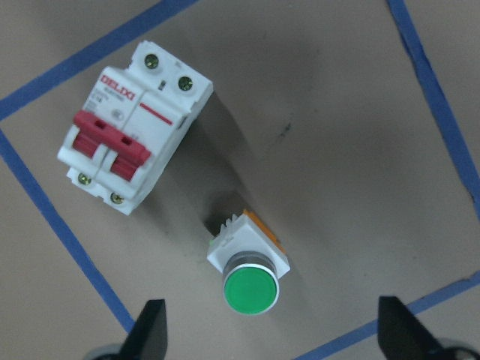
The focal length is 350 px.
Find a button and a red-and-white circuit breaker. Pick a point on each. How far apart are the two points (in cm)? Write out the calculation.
Button: pixel (249, 265), depth: about 16.5 cm
Red-and-white circuit breaker: pixel (131, 124), depth: about 13.8 cm
Gap across the image: about 7.9 cm
Depth gap = 16.5 - 13.8 = 2.7 cm
Distance = sqrt(gap across the image^2 + depth gap^2) = sqrt(7.9^2 + 2.7^2) = 8.3 cm
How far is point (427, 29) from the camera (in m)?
0.19
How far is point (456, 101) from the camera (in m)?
0.20
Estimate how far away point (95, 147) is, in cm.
13.9
